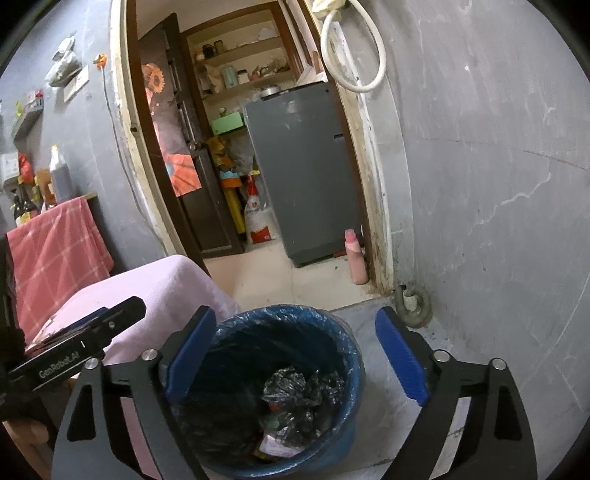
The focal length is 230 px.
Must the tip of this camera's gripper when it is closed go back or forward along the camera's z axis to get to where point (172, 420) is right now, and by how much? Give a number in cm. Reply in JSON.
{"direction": "back", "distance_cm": 8.5}

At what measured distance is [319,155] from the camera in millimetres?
964

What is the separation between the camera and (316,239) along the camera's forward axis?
1136 mm

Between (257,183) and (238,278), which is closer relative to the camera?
(238,278)

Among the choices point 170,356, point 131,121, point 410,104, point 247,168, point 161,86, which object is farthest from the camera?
point 247,168

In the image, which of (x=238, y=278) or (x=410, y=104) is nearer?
(x=410, y=104)

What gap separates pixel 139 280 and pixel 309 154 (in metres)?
0.856

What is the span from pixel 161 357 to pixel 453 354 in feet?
2.404

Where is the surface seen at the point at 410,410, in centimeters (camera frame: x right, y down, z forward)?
(29.9, 41.5, 40.2)

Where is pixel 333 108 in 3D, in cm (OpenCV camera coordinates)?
(18.5, -62.6, 88.5)

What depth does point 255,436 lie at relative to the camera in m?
0.329

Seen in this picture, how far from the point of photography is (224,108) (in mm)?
1515

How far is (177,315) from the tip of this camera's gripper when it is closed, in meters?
0.244

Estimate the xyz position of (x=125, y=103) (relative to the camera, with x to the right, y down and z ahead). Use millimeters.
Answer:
(-566, -481, 494)

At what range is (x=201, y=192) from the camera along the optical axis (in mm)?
1416

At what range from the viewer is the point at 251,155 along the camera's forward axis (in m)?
1.700

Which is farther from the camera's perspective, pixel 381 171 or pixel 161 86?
pixel 161 86

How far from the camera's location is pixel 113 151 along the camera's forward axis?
0.546 meters

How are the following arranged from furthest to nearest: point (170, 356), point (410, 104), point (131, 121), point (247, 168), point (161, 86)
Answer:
1. point (247, 168)
2. point (161, 86)
3. point (131, 121)
4. point (410, 104)
5. point (170, 356)

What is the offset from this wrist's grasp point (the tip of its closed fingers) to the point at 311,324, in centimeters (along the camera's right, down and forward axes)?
(2.7, 7.9, 18.9)

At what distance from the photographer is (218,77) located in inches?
57.82

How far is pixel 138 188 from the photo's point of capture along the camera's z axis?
24.23 inches

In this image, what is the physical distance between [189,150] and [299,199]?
863 mm

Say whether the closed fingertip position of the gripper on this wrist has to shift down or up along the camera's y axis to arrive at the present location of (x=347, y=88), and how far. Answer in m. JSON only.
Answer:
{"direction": "up", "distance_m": 0.421}

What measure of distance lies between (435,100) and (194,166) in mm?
1405

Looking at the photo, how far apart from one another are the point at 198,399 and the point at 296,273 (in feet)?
2.985

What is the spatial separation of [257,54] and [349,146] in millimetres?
1635
